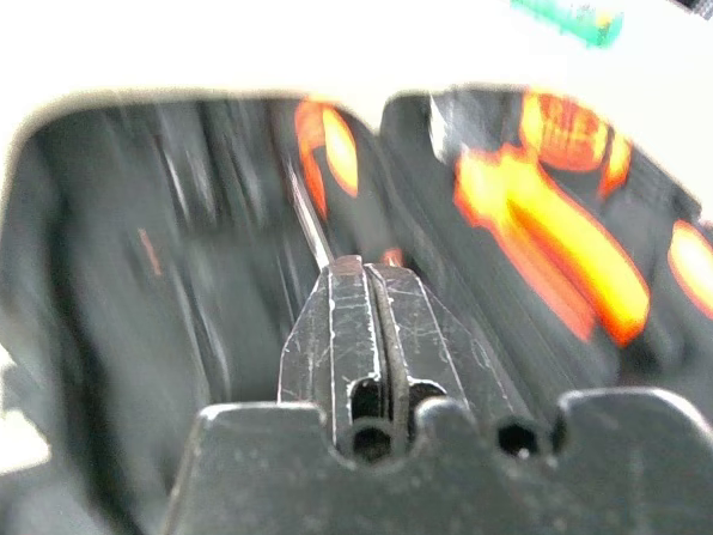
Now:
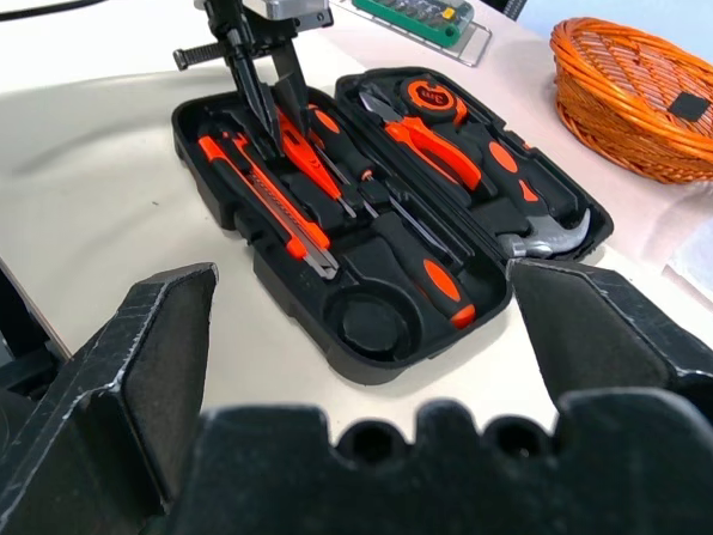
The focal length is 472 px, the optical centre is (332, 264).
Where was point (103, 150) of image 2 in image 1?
out of view
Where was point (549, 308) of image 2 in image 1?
on the gripper
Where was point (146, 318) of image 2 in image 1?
on the gripper
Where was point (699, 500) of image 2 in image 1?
on the gripper
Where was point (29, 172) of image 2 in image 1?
out of view
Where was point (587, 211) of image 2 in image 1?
out of view
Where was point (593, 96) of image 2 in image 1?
out of view
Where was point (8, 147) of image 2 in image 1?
out of view
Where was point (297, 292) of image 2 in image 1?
out of view
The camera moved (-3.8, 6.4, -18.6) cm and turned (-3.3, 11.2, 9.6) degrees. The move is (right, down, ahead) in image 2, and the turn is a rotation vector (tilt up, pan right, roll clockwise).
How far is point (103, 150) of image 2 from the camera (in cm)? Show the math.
In image 1: out of view, so can't triangulate
Depth by eye: about 32.4 cm
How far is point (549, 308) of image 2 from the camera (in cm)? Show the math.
In image 1: it moves with the camera, so can't triangulate
Depth by eye: about 8.7 cm
